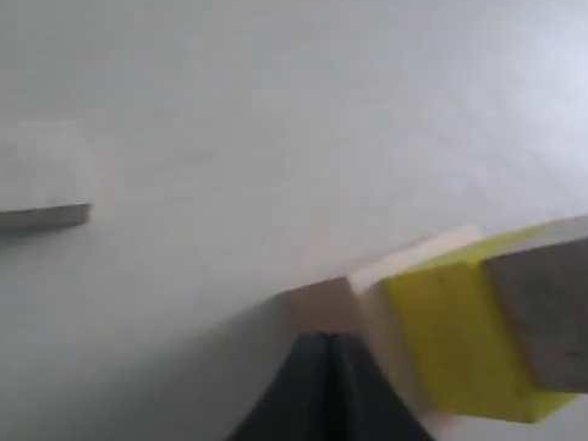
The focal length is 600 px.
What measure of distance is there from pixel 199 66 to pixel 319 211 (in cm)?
10.7

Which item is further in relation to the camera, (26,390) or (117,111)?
(117,111)

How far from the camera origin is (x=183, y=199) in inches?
12.73

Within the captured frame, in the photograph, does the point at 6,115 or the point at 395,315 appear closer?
the point at 395,315

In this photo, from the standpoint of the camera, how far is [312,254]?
0.344m

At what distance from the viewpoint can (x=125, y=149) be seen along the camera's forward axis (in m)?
0.318

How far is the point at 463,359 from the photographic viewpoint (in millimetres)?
229

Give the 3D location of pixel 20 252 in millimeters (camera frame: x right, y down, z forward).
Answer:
(-126, 15, 289)

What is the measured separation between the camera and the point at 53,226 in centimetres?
29.4

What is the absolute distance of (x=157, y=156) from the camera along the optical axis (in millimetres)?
323

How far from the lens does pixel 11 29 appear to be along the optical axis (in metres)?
0.309

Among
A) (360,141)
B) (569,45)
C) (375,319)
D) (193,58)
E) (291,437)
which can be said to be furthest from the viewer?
(569,45)

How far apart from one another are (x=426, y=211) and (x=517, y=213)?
0.077 metres

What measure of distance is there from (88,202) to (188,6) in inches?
5.69

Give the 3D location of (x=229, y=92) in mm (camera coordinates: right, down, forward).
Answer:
(-37, -74, 348)

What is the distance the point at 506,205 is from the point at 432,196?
61mm

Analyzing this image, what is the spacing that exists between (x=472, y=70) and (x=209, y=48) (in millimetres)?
191

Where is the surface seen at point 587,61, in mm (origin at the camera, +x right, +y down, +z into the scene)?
(236, -128, 475)

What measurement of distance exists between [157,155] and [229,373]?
0.393ft

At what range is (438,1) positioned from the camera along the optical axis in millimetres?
427

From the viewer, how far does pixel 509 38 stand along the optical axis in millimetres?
446

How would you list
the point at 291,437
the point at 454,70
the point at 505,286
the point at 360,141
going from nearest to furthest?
1. the point at 291,437
2. the point at 505,286
3. the point at 360,141
4. the point at 454,70

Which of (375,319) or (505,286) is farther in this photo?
(375,319)
